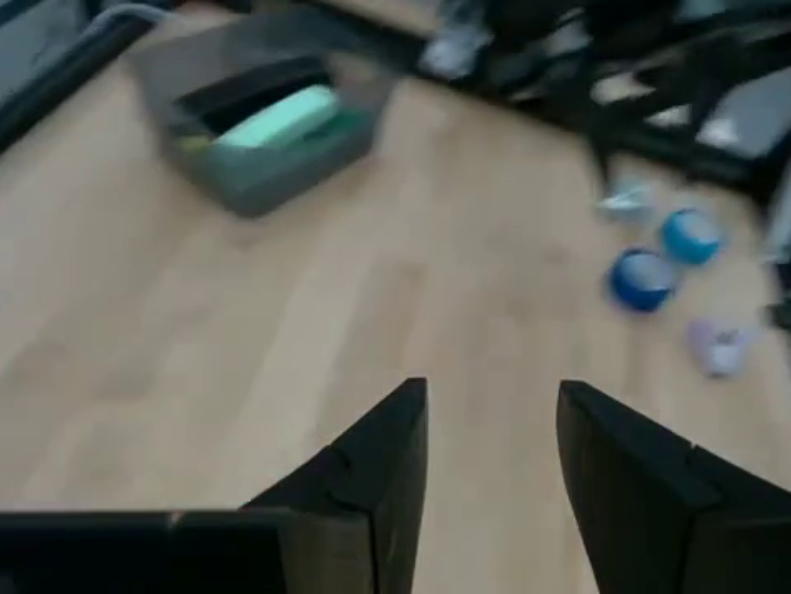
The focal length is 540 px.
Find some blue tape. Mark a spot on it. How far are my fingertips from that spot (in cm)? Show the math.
Where the fingertips would meet: at (489, 396), depth ≈ 11.0 cm
Blue tape: at (689, 230), depth ≈ 55.7 cm
Ahead = object depth - fingertip depth = 55.7 - 11.0 = 44.7 cm
Right of the fingertips ≈ 25.2 cm
Down from the fingertips ≈ -9.5 cm
Straight-line distance = √(ahead² + right² + down²) = √(44.7² + 25.2² + (-9.5)²) = 52.2 cm
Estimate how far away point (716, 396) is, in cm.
46.6
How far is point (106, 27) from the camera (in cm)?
51.1
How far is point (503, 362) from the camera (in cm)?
42.8
